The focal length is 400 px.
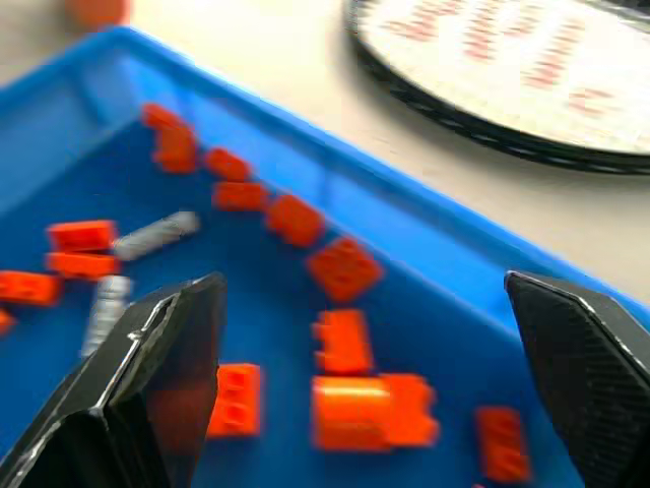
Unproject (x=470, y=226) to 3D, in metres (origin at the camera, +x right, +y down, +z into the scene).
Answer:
(0.068, -0.008, 0.180)

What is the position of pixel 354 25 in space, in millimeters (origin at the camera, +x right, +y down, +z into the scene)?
(28, -174, 319)

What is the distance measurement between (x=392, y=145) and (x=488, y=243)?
12.3 cm

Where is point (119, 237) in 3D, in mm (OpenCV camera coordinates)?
(-120, -4, 239)

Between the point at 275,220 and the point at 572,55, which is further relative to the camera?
the point at 572,55

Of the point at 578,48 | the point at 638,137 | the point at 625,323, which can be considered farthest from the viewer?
the point at 578,48

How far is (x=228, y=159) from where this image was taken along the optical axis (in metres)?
0.256

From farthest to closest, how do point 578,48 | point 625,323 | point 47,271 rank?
point 578,48 > point 47,271 > point 625,323

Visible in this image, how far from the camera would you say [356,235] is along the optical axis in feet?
0.756

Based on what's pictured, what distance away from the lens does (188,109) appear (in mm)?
261

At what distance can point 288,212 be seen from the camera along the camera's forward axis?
233 mm

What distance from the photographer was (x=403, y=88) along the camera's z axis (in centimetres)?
29.6

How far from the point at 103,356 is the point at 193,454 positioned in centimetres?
2.7

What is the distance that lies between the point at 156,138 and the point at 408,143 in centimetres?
17.6

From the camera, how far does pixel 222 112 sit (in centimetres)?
24.0

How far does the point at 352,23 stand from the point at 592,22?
0.211 metres

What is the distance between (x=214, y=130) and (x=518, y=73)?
9.32 inches

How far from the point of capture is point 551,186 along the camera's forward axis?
0.855 ft

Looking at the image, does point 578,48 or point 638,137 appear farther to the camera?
point 578,48

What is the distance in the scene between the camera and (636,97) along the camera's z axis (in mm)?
295

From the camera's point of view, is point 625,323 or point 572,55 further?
point 572,55

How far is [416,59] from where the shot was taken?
1.026ft
